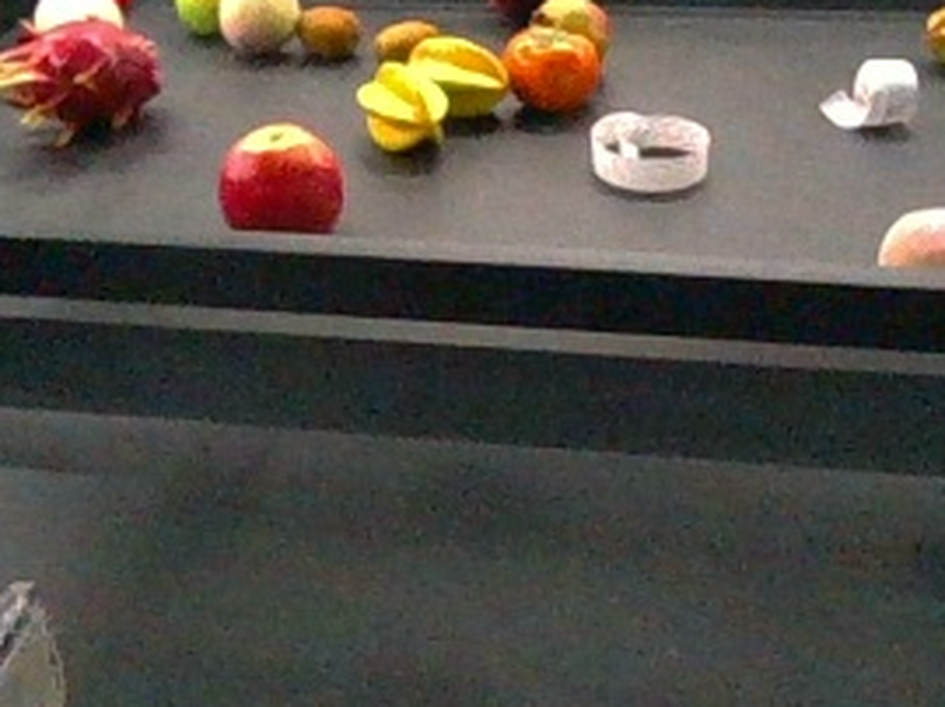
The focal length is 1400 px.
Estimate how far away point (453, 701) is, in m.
0.67
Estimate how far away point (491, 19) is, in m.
1.53
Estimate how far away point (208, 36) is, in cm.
146.0
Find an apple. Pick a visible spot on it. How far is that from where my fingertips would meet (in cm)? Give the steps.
Where the fingertips would meet: at (595, 619), depth ~ 10.0 cm
Apple: at (278, 176), depth ~ 104.8 cm
Ahead = object depth - fingertip depth = 104.8 - 10.0 = 94.8 cm
Right of the fingertips ~ -16.4 cm
Down from the fingertips ~ -12.0 cm
Distance = sqrt(ahead**2 + right**2 + down**2) = sqrt(94.8**2 + (-16.4)**2 + (-12.0)**2) = 97.0 cm
